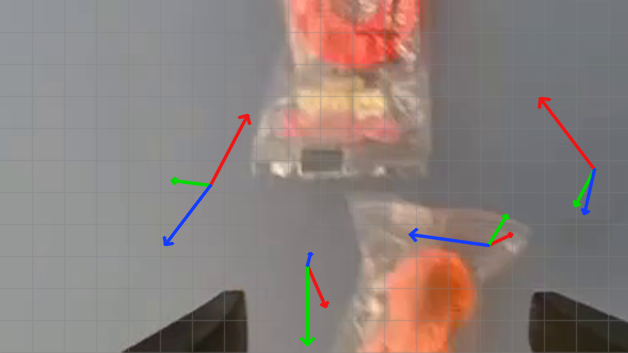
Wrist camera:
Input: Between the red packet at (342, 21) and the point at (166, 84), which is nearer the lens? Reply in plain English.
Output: The red packet at (342, 21) sits closer.
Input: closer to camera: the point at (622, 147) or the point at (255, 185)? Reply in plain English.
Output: The point at (622, 147) is nearer.
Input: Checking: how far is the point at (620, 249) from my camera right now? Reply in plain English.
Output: About 10.9cm.
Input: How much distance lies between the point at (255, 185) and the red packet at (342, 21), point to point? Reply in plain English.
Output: Approximately 4.3cm.
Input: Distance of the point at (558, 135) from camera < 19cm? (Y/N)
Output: Y
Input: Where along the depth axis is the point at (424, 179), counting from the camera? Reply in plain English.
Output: The camera is 11.8cm from the point at (424, 179).
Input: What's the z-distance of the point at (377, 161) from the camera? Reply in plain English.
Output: Maybe 11.8cm.
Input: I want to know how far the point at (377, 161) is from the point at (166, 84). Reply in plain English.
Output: My estimate is 5.2cm.
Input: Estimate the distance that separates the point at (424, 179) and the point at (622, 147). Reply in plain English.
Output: Just about 3.9cm.
